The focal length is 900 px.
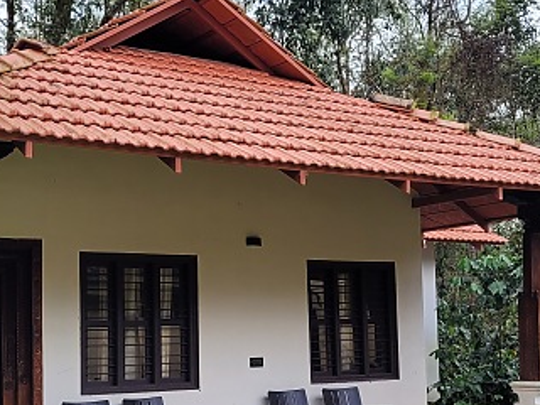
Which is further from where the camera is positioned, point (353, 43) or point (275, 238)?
point (353, 43)

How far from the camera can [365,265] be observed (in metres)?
9.60

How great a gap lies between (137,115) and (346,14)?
1009 centimetres

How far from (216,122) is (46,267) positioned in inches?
76.6

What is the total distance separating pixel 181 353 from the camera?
8.24 meters

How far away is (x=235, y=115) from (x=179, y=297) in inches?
74.4

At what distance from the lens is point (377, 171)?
698cm

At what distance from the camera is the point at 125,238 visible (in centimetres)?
800

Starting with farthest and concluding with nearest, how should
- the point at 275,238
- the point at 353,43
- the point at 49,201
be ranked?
the point at 353,43, the point at 275,238, the point at 49,201

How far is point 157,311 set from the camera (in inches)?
321

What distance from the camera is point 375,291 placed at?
9.66m

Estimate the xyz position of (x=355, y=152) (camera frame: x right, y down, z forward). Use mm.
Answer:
(688, -397, 7360)

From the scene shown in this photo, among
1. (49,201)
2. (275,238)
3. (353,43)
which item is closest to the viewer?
(49,201)

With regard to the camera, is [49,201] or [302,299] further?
[302,299]

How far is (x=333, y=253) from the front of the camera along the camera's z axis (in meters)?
9.30

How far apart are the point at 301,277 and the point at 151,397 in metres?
2.06

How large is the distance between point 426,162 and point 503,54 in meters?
11.3

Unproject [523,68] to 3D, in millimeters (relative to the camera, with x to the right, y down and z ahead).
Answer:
(5020, -2634, 18182)

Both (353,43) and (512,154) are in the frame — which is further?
(353,43)

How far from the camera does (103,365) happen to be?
781cm

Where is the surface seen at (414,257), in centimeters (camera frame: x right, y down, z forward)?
(158, 61, 993)

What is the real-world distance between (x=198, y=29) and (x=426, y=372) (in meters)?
4.50

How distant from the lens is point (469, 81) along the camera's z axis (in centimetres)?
1795
